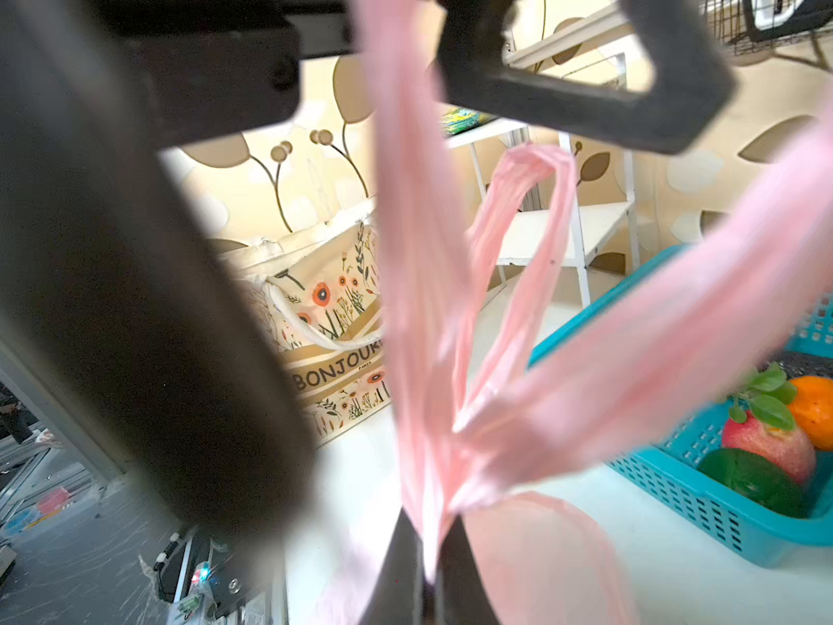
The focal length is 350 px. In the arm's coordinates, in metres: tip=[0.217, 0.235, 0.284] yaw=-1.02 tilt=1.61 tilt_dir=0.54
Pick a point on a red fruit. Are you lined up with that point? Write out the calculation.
Red fruit: at (785, 448)
Where the gripper would land if it went straight down: (424, 503)
Error right in the picture ≈ 0.249 m
Error up in the picture ≈ 0.151 m
Picture right, in the arm's axes = (cos(yaw), sin(yaw)) = (cos(-1.02), sin(-1.02)) = (0.523, -0.852)
Picture up, in the arm's axes = (-sin(yaw), cos(yaw)) = (0.852, 0.523)
Move = error right × picture right + error up × picture up = 0.249 × (0.523, -0.852) + 0.151 × (0.852, 0.523) = (0.259, -0.133) m
New position = tip + move = (0.217, 0.235) + (0.259, -0.133) = (0.476, 0.102) m
Distance to move = √(0.259² + (-0.133)²) = 0.291 m
Lined up (within 0.02 m)? 0.291 ≥ 0.02, so no
